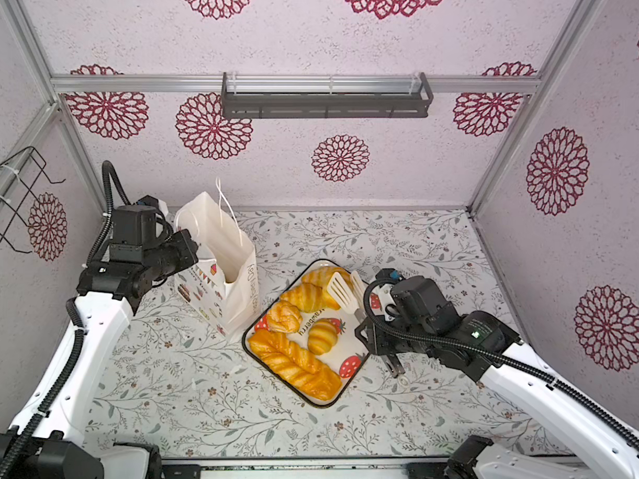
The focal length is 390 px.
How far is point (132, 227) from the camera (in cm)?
57.1
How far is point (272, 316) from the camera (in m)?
0.954
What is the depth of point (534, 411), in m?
0.471
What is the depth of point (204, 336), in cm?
96.7
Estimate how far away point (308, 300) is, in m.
0.976
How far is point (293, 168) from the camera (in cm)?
118.0
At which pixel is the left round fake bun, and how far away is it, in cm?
(284, 316), 95.1 cm
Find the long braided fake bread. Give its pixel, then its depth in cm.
(296, 366), 88.0 cm
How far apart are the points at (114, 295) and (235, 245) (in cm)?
41.5
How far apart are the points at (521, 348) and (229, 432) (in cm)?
59.0
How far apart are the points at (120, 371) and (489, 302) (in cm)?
94.5
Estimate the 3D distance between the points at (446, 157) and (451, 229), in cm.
21.8
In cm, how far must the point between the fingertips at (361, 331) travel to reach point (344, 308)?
5.6
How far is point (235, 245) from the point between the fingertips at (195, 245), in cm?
12.9
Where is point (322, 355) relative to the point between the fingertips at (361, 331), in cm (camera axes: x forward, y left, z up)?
15.5, 5.8, -9.2
